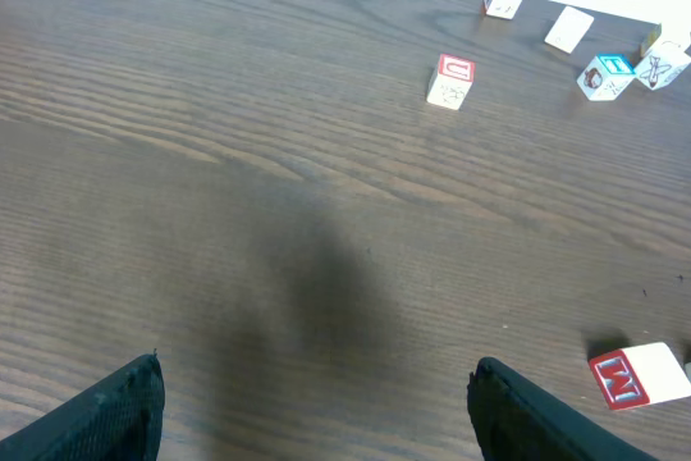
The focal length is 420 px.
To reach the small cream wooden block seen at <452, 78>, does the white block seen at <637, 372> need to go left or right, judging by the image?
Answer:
Left.
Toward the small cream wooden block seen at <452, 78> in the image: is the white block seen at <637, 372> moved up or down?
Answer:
Up.
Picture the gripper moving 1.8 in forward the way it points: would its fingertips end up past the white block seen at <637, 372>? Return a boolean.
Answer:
False
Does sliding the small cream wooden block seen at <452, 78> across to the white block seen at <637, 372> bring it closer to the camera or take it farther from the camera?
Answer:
Closer.
